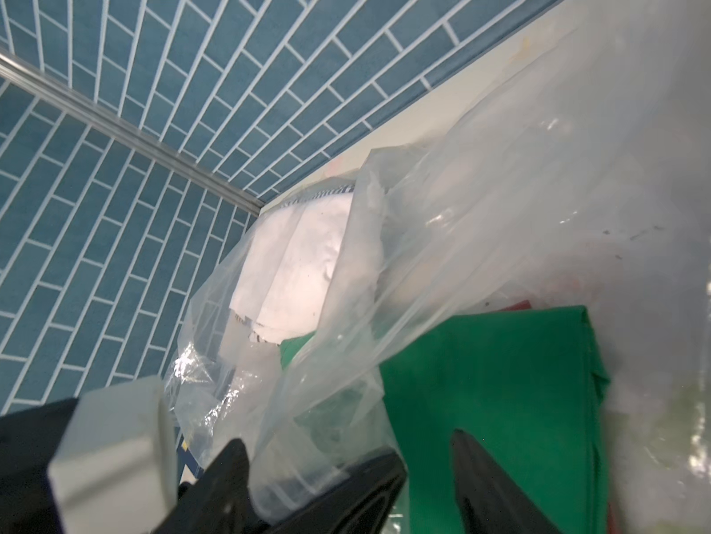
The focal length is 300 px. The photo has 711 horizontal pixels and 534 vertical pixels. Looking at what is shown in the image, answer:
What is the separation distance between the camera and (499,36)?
38.7 centimetres

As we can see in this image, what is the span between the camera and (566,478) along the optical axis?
6.32 inches

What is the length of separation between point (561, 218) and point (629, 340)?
0.096m

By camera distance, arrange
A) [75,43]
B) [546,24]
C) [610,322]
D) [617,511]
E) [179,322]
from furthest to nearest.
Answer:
[179,322] → [75,43] → [546,24] → [610,322] → [617,511]

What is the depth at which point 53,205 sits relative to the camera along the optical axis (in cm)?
55.9

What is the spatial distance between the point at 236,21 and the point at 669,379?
1.866 feet

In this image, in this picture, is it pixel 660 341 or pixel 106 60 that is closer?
pixel 660 341

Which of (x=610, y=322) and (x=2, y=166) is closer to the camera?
(x=610, y=322)

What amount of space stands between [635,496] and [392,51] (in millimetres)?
488

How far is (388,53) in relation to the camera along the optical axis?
16.96 inches

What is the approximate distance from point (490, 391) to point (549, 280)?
0.096m

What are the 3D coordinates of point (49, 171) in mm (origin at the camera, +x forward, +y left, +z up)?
(561, 592, 171)

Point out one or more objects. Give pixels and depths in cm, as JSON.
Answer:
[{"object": "green folded garment", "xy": [496, 392], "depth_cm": 19.7}]

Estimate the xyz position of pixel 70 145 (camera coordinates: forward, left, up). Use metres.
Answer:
(0.589, 0.577, 0.229)

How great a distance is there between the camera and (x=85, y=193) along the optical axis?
59.5 cm

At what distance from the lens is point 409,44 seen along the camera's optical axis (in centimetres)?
41.7

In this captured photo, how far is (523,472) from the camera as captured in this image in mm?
173

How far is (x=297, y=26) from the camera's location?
16.22 inches
